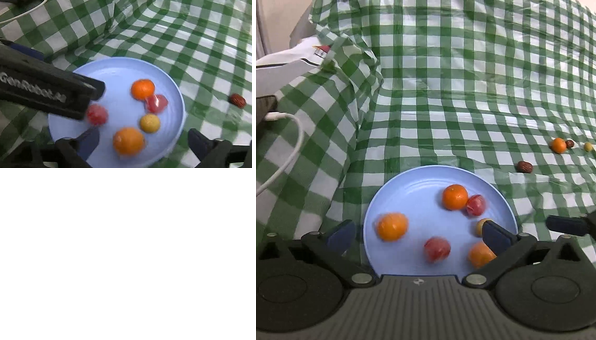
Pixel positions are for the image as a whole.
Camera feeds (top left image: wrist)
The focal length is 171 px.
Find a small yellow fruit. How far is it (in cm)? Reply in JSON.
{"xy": [150, 123], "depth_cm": 22.3}
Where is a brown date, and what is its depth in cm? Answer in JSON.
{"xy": [238, 100], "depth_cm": 26.6}
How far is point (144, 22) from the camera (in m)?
0.438
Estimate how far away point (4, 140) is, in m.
0.164
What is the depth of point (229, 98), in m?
0.278
